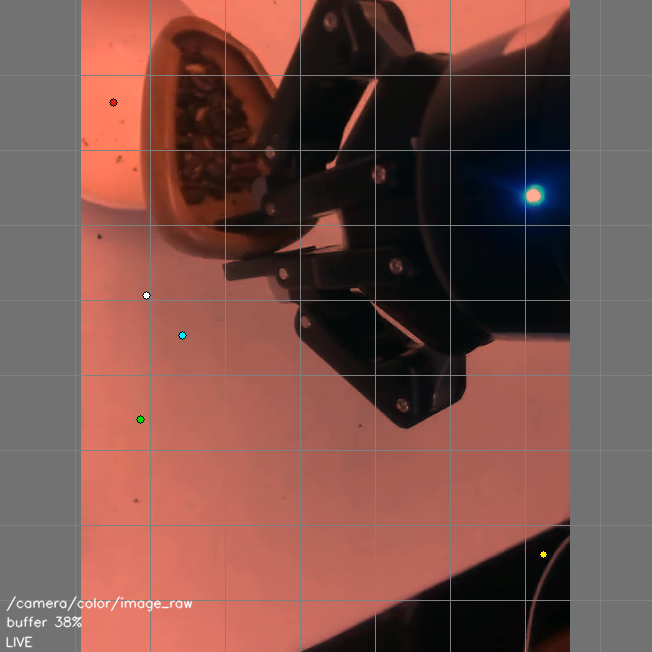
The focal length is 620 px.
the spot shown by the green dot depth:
41cm
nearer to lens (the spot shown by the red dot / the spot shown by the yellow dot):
the spot shown by the red dot
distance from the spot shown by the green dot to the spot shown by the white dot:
8cm
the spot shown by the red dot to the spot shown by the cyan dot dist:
15cm
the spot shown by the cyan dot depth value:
41cm
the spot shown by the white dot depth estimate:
40cm
